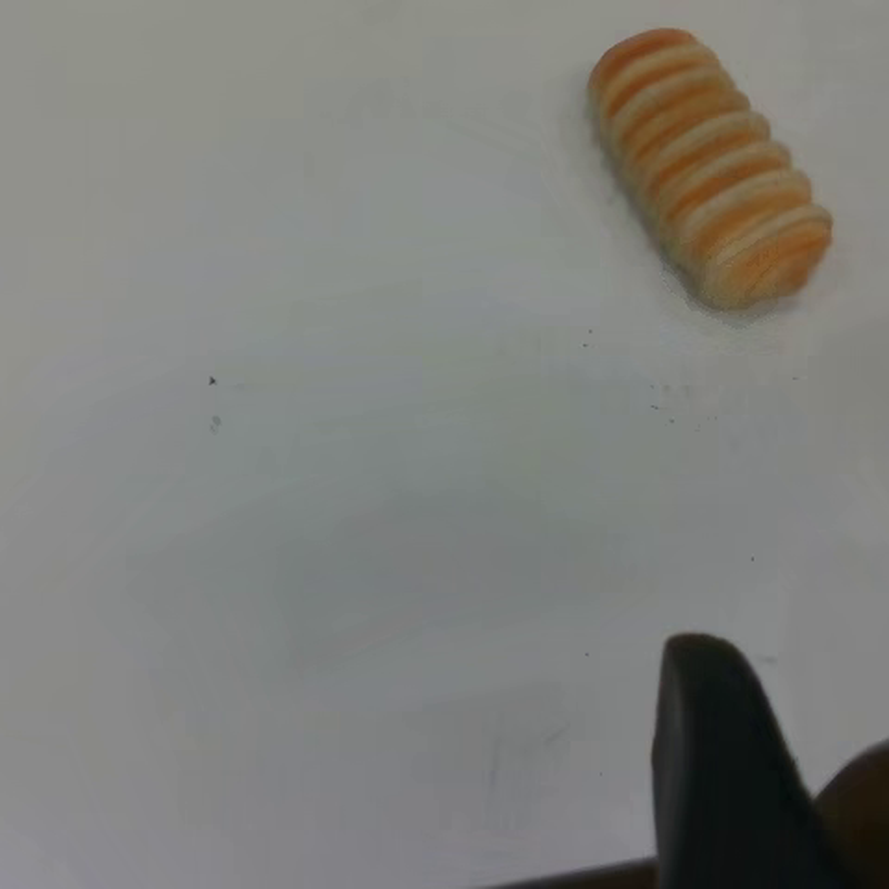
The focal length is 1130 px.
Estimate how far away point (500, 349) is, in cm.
50.0
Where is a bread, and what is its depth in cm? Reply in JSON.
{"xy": [728, 208], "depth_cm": 47.4}
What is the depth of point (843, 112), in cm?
54.2
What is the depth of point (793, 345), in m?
0.49
